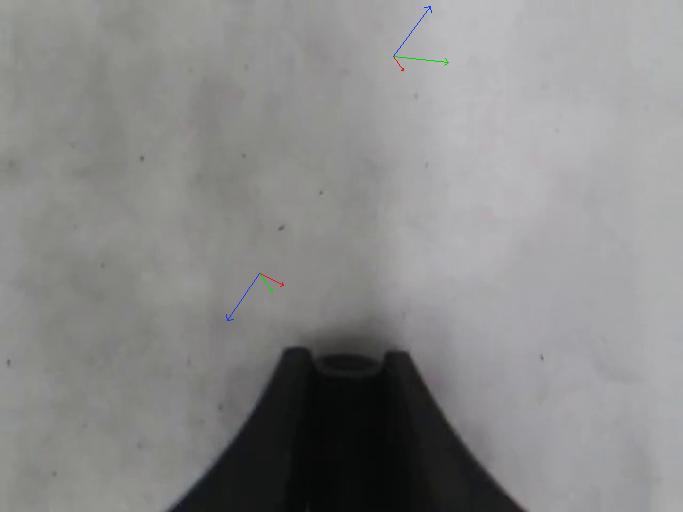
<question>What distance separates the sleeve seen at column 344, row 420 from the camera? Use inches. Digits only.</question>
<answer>4.3</answer>
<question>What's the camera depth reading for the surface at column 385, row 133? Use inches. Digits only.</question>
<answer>5.1</answer>
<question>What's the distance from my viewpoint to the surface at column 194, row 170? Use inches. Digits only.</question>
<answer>5.1</answer>
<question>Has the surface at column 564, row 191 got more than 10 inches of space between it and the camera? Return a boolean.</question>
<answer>False</answer>
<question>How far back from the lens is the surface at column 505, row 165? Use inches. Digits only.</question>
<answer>5.2</answer>
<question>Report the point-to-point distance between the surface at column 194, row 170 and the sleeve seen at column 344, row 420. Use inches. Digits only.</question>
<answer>2.7</answer>
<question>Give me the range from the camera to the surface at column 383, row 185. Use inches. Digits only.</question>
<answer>5.1</answer>
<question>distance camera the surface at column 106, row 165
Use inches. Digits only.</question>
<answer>5.1</answer>
